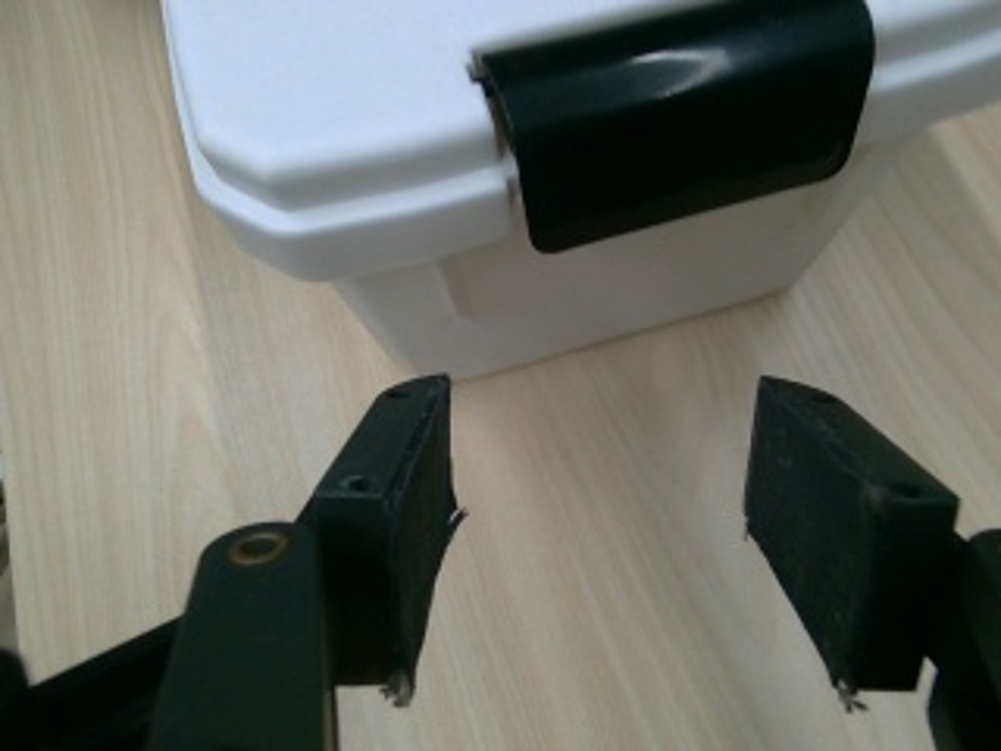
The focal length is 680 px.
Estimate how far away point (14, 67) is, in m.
0.311
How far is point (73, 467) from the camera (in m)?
0.250
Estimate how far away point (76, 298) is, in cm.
27.2
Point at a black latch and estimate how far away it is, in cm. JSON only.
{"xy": [680, 114], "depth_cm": 12.0}
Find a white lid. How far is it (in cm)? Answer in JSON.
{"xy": [348, 161], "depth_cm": 11.7}
